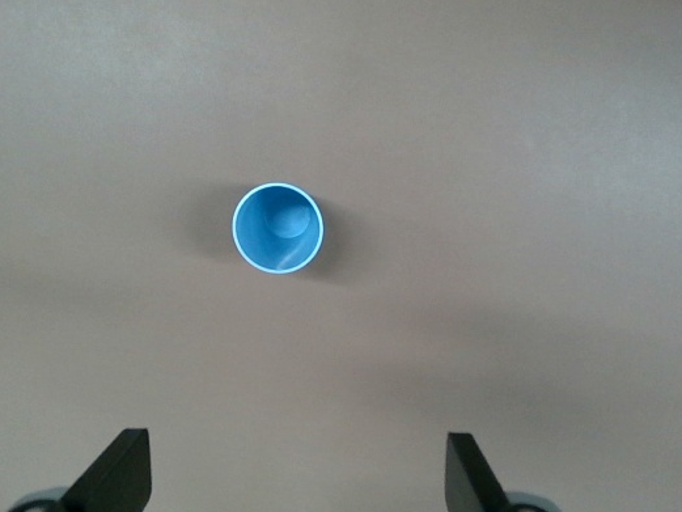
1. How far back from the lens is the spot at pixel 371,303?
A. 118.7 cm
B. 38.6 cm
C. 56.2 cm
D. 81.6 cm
C.
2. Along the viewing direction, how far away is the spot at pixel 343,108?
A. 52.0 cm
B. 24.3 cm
A.
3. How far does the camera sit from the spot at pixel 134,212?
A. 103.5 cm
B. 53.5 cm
B.
